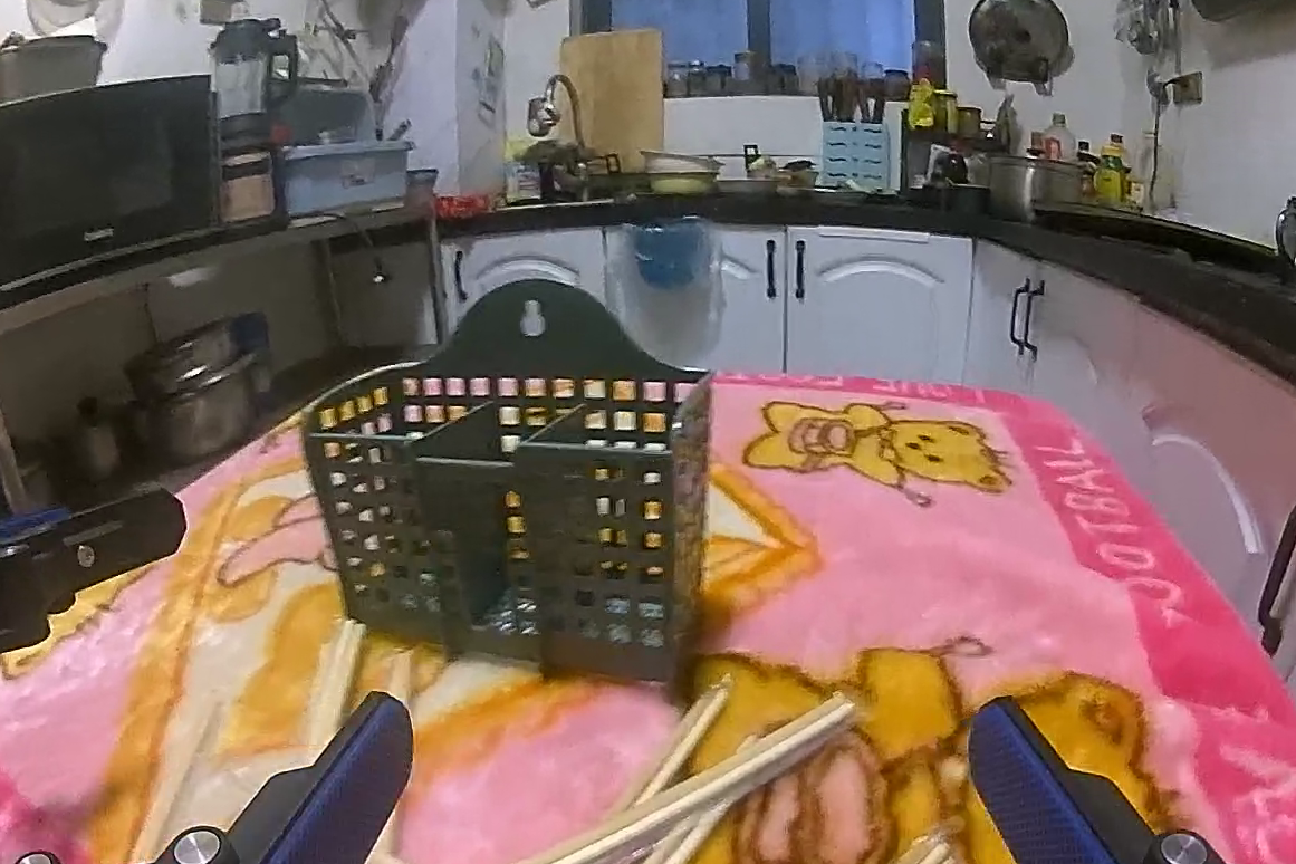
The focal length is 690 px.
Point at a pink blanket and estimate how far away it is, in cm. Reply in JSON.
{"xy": [919, 553], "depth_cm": 37.6}
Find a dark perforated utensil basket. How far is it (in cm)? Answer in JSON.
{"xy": [509, 492], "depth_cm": 27.5}
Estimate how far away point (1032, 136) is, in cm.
155.2
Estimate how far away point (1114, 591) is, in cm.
30.6
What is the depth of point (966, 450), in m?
0.523
